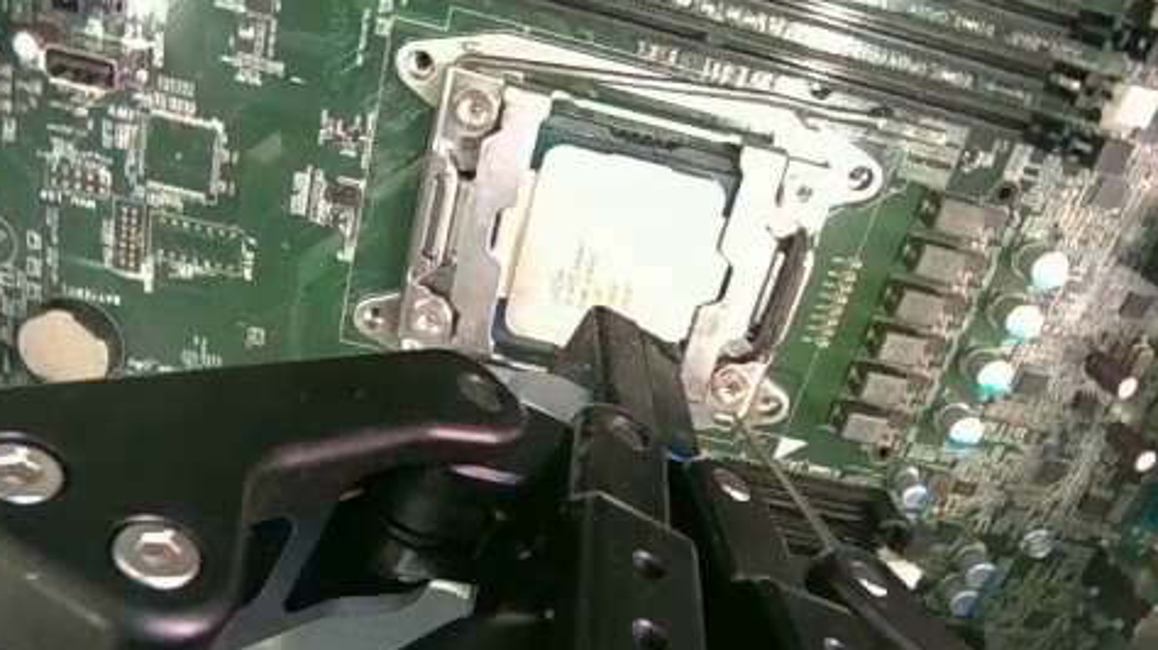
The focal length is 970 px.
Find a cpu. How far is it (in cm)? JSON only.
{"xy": [616, 240], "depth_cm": 20.4}
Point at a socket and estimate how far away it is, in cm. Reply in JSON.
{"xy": [462, 130], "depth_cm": 19.5}
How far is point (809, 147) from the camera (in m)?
0.202
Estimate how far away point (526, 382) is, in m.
0.134
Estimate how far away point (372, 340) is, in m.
0.223
